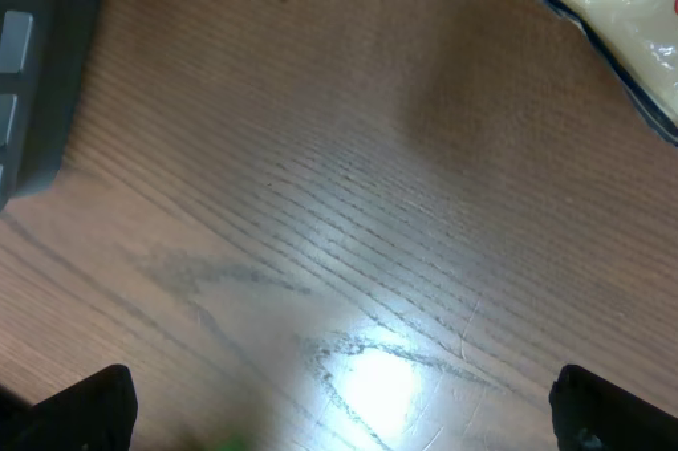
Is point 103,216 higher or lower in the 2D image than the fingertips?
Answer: higher
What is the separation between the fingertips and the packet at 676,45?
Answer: roughly 5.7 inches
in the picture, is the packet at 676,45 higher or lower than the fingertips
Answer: higher
